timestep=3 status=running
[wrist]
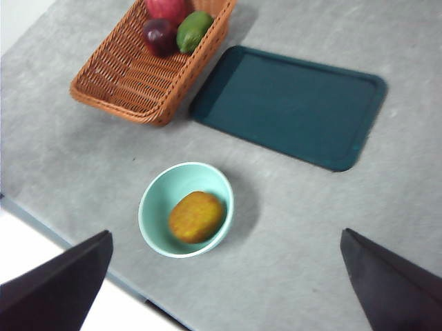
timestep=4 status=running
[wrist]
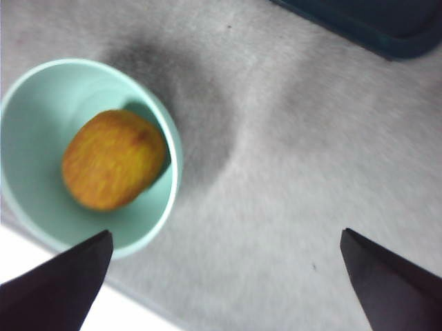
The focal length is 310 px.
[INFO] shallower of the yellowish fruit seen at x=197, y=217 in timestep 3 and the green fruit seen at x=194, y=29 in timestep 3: yellowish fruit
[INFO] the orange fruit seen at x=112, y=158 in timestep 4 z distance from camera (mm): 194
